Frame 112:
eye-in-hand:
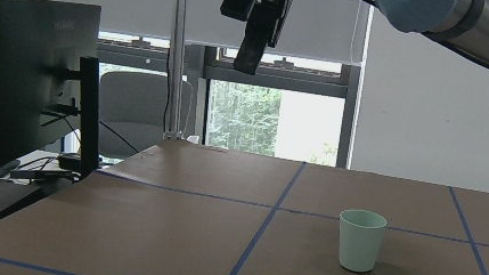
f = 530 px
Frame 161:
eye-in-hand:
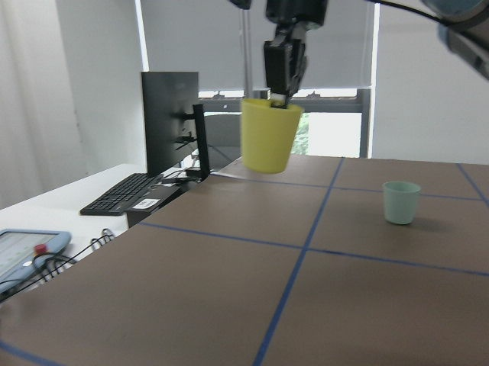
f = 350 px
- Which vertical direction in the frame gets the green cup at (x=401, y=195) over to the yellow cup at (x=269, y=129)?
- up
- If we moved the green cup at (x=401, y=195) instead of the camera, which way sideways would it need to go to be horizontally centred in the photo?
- left
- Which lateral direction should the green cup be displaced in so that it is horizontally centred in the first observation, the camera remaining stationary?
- left
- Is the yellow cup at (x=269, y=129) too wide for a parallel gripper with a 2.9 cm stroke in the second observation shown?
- yep
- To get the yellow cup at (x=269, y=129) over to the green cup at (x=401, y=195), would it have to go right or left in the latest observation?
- right
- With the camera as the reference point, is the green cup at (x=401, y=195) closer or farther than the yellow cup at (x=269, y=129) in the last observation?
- farther
